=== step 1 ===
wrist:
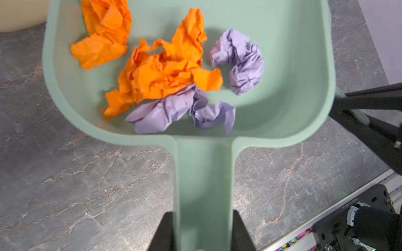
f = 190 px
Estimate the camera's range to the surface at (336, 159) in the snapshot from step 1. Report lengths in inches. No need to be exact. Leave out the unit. 15
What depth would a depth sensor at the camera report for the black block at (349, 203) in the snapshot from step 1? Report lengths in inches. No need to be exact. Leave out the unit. 15
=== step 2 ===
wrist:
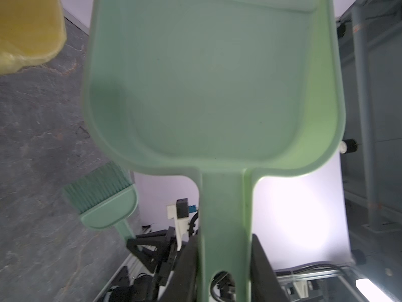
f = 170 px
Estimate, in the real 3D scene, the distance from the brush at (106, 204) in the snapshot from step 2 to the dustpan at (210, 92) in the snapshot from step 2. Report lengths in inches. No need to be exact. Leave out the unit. 14
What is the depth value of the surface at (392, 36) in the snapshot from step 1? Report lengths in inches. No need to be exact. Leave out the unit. 18
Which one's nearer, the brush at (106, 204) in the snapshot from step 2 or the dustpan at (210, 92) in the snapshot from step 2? dustpan
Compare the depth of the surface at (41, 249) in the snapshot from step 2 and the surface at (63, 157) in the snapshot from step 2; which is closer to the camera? surface at (41, 249) in the snapshot from step 2
